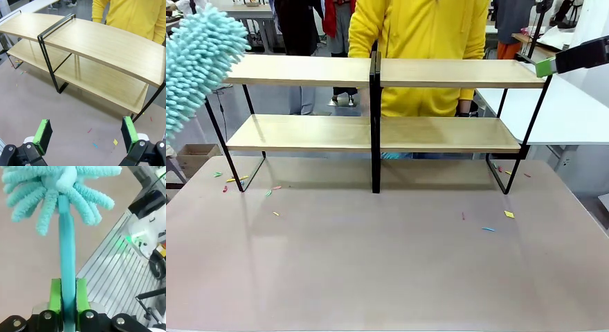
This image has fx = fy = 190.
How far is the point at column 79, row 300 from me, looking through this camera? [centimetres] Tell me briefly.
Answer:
12.2 cm.
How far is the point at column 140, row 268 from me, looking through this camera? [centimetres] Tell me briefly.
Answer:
98.9 cm.
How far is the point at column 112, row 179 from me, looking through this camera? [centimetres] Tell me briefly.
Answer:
86.7 cm.
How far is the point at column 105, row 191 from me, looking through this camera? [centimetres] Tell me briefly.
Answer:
78.6 cm.
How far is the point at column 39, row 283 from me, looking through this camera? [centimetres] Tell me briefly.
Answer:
46.2 cm.
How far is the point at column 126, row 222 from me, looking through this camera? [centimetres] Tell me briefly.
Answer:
105.4 cm.
